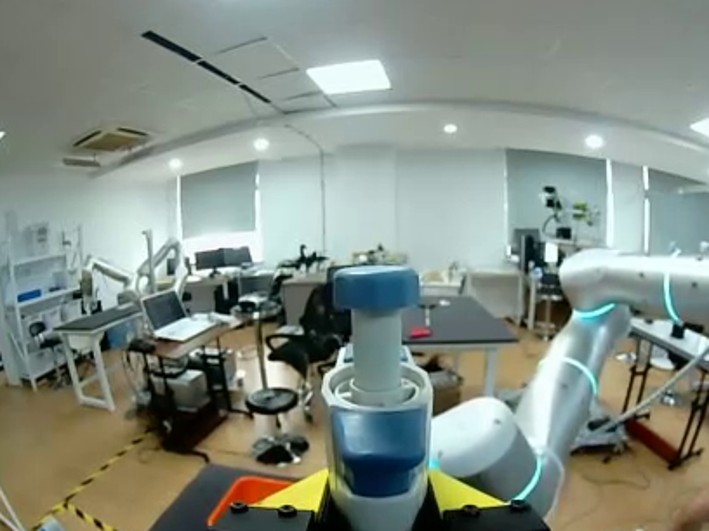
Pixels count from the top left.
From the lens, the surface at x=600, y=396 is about 242.3cm away.
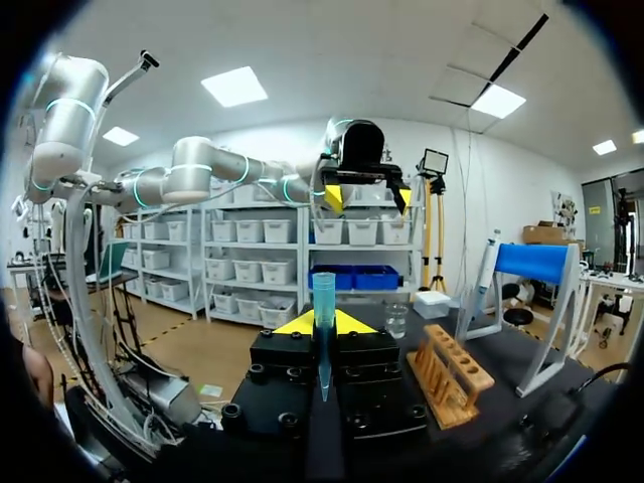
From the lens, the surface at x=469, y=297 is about 27.1cm away.
